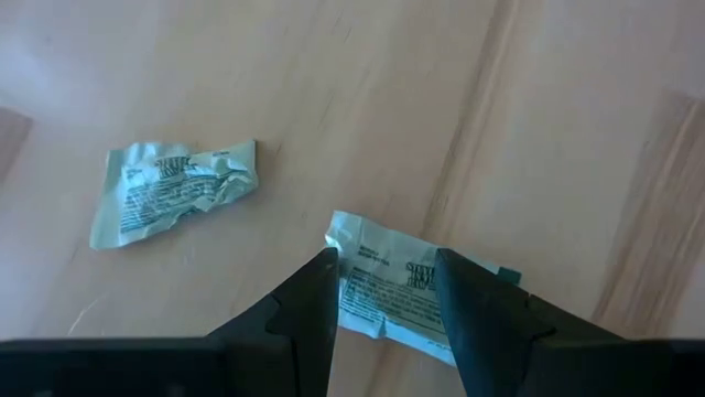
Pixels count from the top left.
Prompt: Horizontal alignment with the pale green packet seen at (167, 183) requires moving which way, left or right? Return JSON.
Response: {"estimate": "left"}

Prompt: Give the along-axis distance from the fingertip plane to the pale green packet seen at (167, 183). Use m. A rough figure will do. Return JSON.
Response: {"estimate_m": 0.01}

